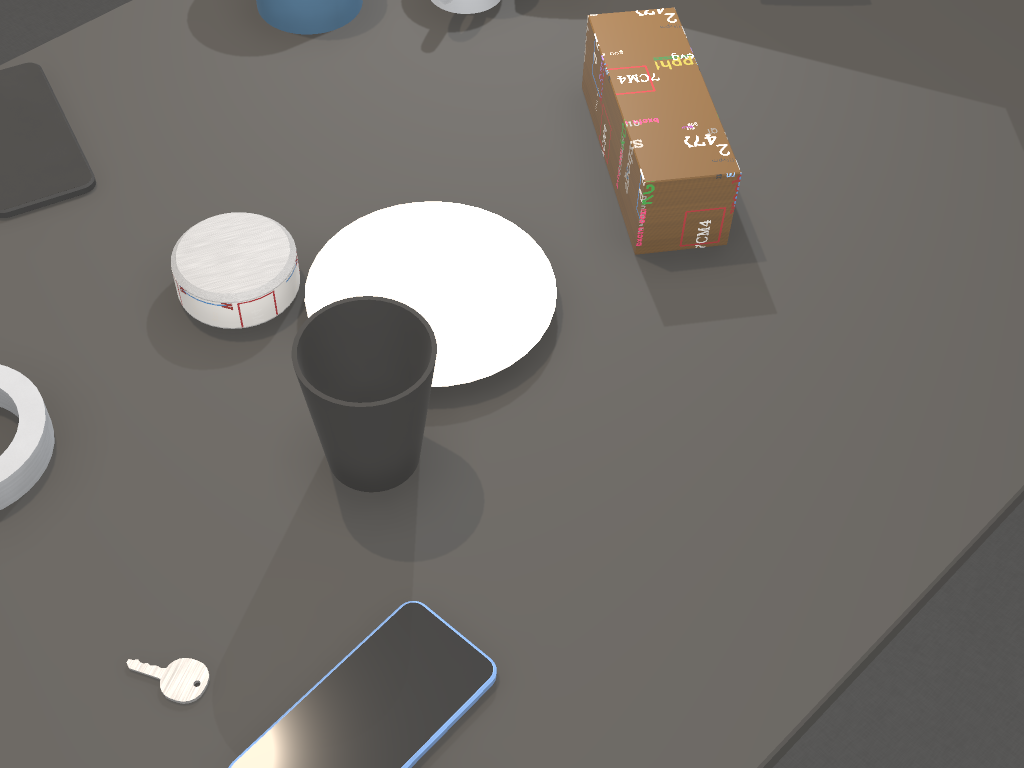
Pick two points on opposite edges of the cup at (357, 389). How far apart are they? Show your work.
True size ~ 11.8 cm
Opposite edges: (342, 482), (373, 296)
Size in the image = sqrt((373 - 342)**2 + (482 - 296)**2) = 189 px
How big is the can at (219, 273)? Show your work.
True size ~ 8.2 cm
Opposite edges: (175, 282), (297, 258)
Size in the image = sqrt((297 - 175)**2 + (282 - 258)**2) = 124 px
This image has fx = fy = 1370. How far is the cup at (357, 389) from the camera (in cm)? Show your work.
Depth = focal length * true size / size in the image = 1370 * 11.8 / 189 = 85.5 cm
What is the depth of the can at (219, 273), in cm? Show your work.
Depth = focal length * true size / size in the image = 1370 * 8.2 / 124 = 90.6 cm
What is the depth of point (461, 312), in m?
0.949
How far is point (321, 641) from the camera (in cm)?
79.3
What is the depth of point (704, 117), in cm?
98.1
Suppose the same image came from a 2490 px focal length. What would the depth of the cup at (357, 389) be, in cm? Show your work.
Depth = focal length * true size / size in the image = 2490 * 11.8 / 189 = 155.5 cm
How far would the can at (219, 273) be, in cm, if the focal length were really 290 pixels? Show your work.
Depth = focal length * true size / size in the image = 290 * 8.2 / 124 = 19.2 cm
